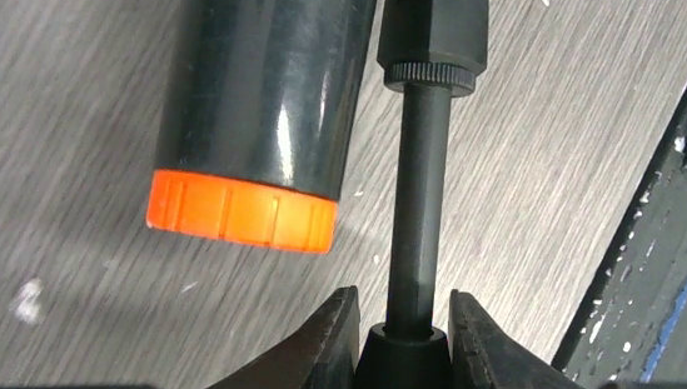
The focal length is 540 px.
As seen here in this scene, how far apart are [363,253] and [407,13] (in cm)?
8.4

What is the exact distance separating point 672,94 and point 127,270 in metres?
0.231

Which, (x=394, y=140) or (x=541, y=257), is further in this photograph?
(x=541, y=257)

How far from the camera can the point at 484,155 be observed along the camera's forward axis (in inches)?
7.56

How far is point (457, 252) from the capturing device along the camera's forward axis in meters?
0.194

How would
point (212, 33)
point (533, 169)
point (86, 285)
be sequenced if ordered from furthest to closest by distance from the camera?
point (533, 169) → point (86, 285) → point (212, 33)

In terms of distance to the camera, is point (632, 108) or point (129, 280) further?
point (632, 108)

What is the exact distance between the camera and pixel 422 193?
0.119 m

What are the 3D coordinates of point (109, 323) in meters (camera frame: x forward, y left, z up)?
(0.149, 0.061, -0.034)

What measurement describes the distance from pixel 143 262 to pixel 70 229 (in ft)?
0.062

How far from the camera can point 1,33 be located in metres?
0.130

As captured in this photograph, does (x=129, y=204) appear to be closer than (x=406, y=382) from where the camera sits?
No

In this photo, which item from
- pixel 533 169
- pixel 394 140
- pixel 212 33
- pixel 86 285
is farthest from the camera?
pixel 533 169

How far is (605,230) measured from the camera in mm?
227

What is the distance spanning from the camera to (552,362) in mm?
228

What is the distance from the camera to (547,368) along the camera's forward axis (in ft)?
0.274

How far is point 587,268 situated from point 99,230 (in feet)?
0.620

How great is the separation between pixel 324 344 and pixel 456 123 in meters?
0.109

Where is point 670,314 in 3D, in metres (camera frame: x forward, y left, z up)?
(0.256, -0.168, -0.062)

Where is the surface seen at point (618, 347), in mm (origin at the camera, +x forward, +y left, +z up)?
(244, -134, -74)

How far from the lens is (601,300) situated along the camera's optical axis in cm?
23.3

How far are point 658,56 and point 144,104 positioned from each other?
0.205 metres

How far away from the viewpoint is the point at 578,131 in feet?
0.688
